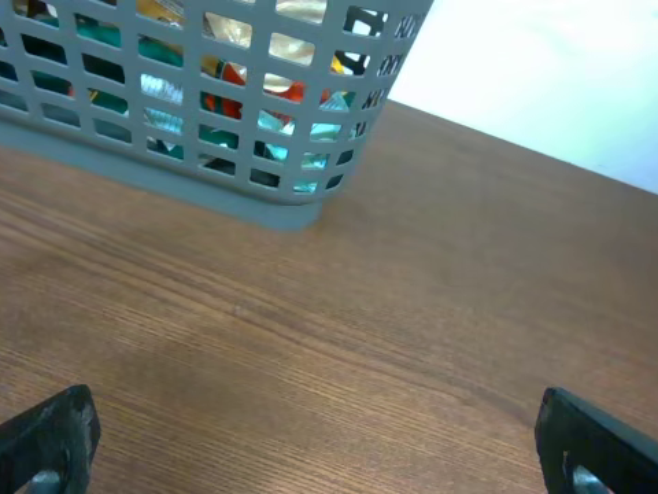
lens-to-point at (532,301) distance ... 369 mm
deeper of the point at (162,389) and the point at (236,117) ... the point at (236,117)
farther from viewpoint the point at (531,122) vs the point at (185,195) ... the point at (531,122)
